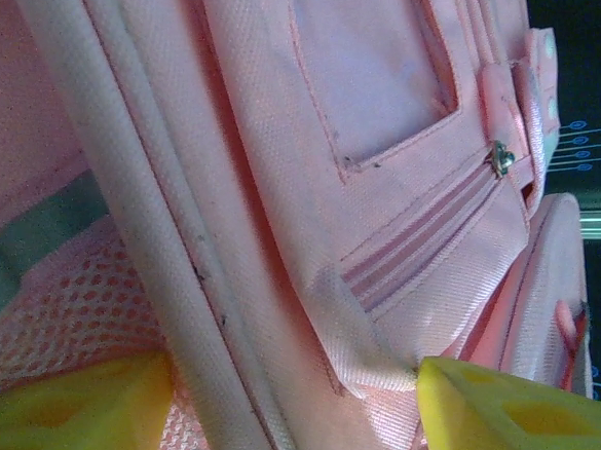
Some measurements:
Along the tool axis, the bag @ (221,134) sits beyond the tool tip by 1.0 centimeters.
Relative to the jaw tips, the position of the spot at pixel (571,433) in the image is lower.
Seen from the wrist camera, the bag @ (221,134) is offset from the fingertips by 1.4 centimeters to the left.
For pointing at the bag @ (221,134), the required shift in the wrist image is up.
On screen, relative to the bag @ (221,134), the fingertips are lower.
